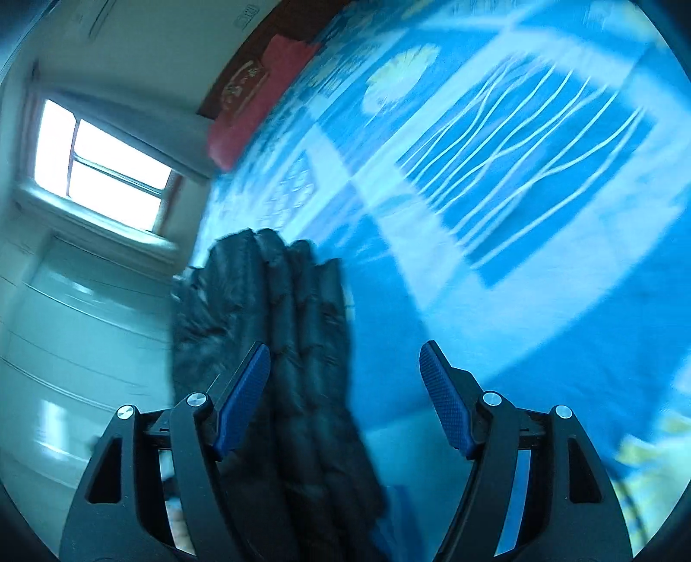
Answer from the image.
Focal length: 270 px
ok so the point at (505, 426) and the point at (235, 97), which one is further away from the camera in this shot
the point at (235, 97)

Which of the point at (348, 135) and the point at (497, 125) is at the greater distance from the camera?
the point at (348, 135)

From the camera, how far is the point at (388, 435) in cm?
approx. 13.0cm

